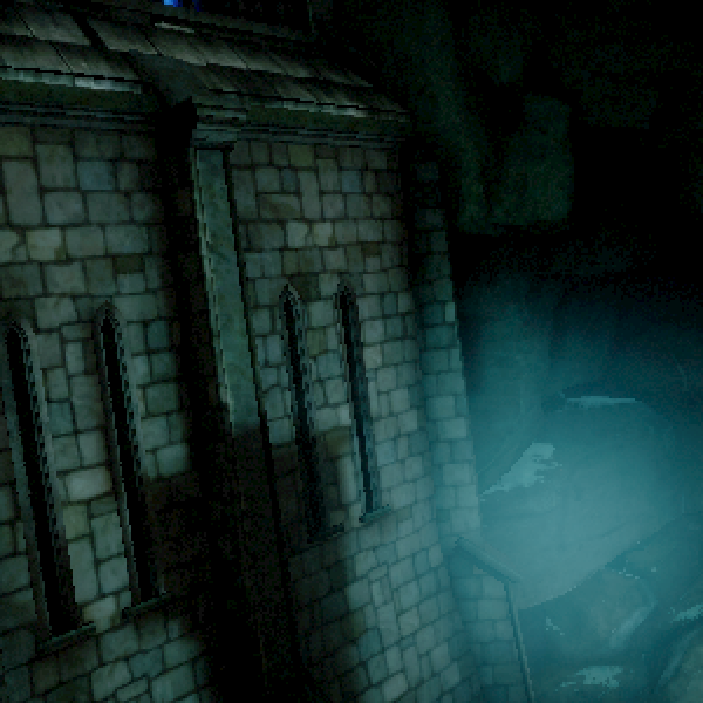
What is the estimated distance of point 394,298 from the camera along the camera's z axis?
10485 millimetres

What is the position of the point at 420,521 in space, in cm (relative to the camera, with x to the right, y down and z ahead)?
(94, 240, 1065)

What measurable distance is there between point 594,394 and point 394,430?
9518mm

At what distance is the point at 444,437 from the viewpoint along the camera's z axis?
35.6 ft

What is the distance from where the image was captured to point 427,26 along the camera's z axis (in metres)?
10.1

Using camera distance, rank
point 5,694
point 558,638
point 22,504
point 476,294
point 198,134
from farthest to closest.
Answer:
point 558,638 → point 476,294 → point 198,134 → point 22,504 → point 5,694

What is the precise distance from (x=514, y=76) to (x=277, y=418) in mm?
5475

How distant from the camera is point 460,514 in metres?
10.9

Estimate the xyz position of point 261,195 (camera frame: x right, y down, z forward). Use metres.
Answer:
(-1.10, -1.85, 8.88)

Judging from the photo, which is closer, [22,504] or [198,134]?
[22,504]

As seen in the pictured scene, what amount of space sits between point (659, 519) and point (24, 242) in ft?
46.7

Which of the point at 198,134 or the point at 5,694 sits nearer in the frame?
the point at 5,694

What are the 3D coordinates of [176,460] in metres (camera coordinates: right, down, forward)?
(-1.88, 1.17, 7.86)

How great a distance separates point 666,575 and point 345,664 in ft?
34.3

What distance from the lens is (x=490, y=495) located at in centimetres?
1442

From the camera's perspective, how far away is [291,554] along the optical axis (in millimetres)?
8924

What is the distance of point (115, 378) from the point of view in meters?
7.55

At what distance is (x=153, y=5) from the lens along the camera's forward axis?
858 centimetres

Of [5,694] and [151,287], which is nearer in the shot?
[5,694]

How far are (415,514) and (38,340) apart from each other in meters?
5.86

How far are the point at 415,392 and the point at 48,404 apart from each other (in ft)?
17.6

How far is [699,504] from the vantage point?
653 inches

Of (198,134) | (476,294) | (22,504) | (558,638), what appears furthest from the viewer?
(558,638)
